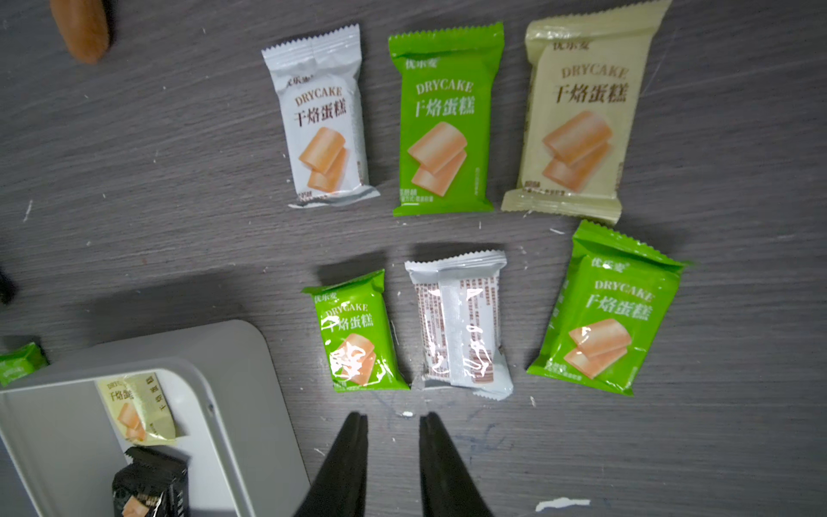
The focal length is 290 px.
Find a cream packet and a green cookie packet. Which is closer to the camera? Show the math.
Cream packet: pixel (587, 52), depth: about 12.8 cm
Green cookie packet: pixel (351, 311), depth: about 17.7 cm
Comparison: 12.8 < 17.7
Answer: cream packet
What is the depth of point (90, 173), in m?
0.220
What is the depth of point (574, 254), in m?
0.153
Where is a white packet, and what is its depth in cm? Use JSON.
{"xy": [314, 65], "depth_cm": 16.0}
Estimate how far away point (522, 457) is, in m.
0.188
